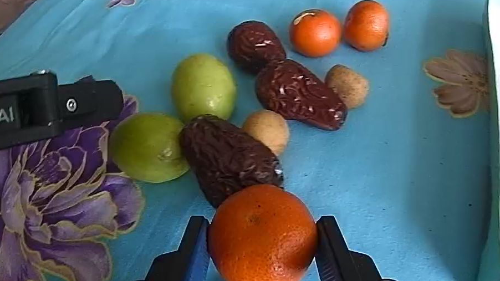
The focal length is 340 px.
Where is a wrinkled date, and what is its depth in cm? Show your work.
Location: (228, 159)
Opposite edges: (190, 167), (263, 143)
Span in the image = √((263 - 190)² + (167 - 143)²) = 77 px
Physical span ≈ 3.5 cm
Distance from the camera = focal length · physical span / span in the image = 340 · 3.5 / 77 = 15.5 cm
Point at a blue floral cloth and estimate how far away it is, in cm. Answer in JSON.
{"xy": [372, 157], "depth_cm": 17.0}
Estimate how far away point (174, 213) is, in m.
0.17
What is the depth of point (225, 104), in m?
0.19
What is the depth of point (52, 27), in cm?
32.7
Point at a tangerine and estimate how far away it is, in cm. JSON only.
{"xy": [262, 237], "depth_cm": 10.4}
